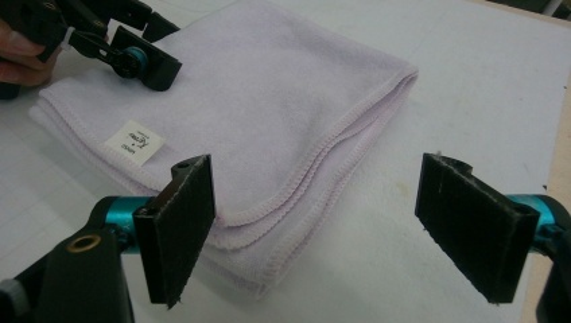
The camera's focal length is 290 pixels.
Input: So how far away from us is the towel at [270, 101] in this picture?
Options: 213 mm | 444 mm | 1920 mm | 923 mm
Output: 213 mm
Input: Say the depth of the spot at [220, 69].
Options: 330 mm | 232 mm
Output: 232 mm
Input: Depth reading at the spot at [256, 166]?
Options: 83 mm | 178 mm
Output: 178 mm
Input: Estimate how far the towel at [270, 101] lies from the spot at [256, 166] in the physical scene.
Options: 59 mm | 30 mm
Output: 59 mm
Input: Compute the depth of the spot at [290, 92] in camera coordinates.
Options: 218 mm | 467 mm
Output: 218 mm
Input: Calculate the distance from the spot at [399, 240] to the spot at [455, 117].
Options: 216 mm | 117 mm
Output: 117 mm
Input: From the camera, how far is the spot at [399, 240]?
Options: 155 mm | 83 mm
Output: 155 mm
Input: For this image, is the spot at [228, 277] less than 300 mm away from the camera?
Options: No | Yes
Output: Yes
